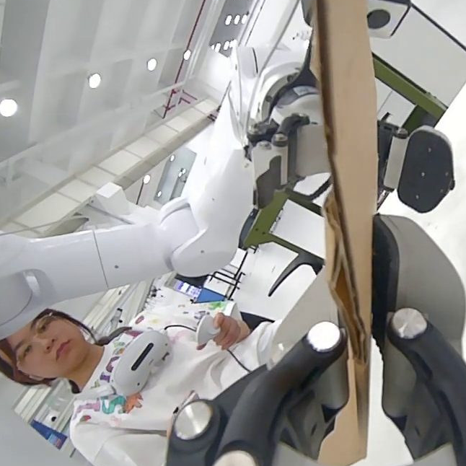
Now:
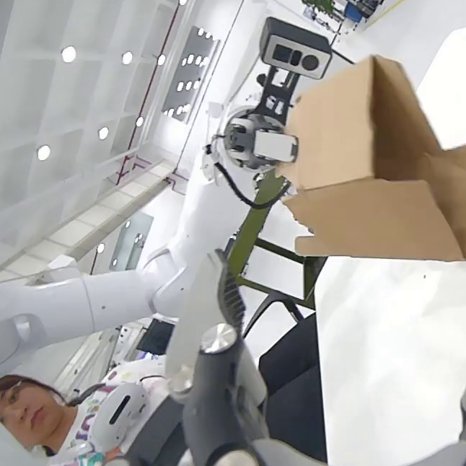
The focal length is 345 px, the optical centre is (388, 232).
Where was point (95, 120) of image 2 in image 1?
[144, 51]
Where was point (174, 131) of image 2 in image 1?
[220, 67]
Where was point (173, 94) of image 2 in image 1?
[221, 27]
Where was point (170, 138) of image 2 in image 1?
[216, 74]
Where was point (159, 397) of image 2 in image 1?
[184, 347]
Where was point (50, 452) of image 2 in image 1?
[75, 388]
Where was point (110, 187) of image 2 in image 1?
[157, 120]
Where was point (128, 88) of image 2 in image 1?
[177, 18]
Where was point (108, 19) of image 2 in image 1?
out of view
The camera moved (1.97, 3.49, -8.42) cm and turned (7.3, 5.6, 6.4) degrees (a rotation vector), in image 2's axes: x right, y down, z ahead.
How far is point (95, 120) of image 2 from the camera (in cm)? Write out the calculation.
In image 1: (144, 51)
Lens distortion: too large to triangulate
Depth by eye ≈ 471.1 cm
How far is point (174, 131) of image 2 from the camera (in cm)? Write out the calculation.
In image 1: (220, 67)
Lens distortion: too large to triangulate
Depth by eye ≈ 540.4 cm
